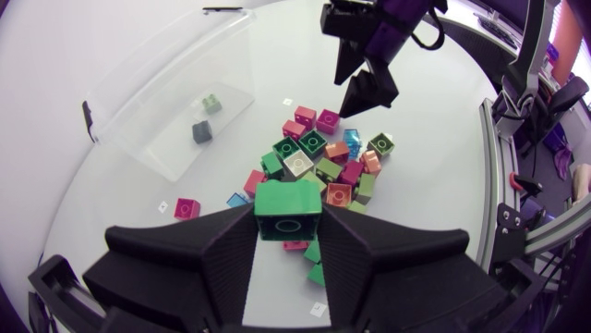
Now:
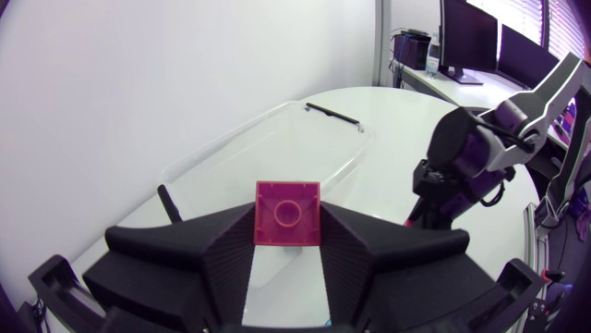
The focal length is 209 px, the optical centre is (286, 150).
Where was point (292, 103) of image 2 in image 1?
[194, 12]
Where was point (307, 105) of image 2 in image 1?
[204, 10]
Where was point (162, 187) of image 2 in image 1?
[85, 103]
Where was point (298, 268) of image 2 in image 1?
[209, 156]
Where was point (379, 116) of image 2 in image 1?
[307, 18]
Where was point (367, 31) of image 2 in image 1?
out of view
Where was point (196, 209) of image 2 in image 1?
[119, 120]
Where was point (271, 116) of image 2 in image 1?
[173, 26]
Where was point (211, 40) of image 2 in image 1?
out of view
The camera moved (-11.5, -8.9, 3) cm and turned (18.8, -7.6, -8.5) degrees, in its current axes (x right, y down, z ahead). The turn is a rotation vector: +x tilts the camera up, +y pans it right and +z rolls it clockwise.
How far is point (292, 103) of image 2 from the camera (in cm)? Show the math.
Match in image 1: (194, 12)
Lens distortion: too large to triangulate
Depth ≈ 38.5 cm
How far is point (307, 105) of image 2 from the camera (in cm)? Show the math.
Match in image 1: (204, 10)
Lens distortion: too large to triangulate
Depth ≈ 36.3 cm
